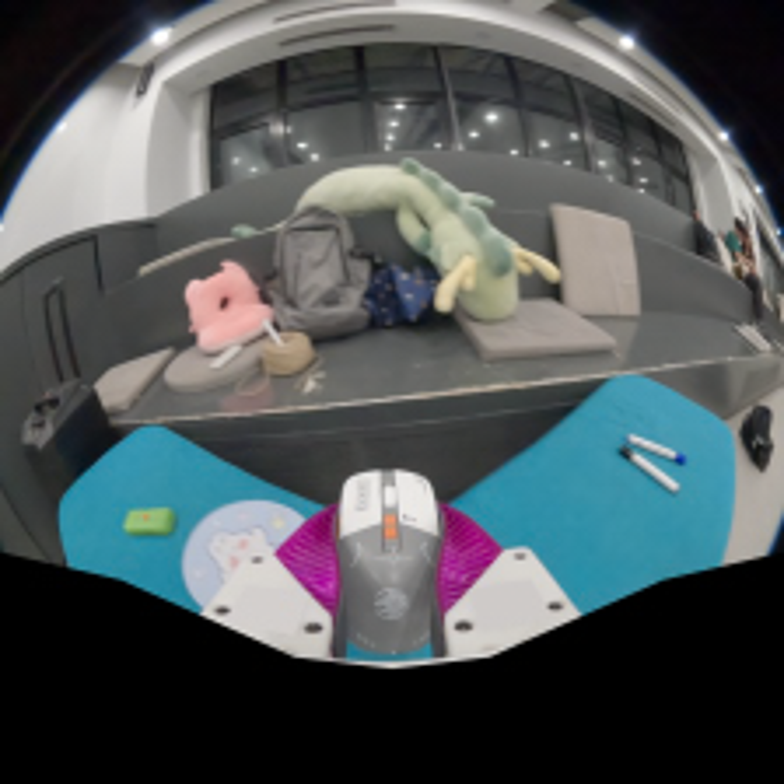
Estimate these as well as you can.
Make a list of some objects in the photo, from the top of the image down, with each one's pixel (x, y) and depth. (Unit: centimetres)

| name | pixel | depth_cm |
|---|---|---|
| gray seat cushion | [596, 257] | 96.3 |
| green dragon plush toy | [477, 264] | 75.7 |
| gray backpack | [320, 285] | 89.7 |
| navy blue patterned bag | [393, 295] | 95.1 |
| pink plush pillow | [225, 309] | 97.6 |
| gray seat cushion | [540, 327] | 83.5 |
| beige round container | [295, 351] | 78.1 |
| gray seat cushion | [190, 372] | 79.0 |

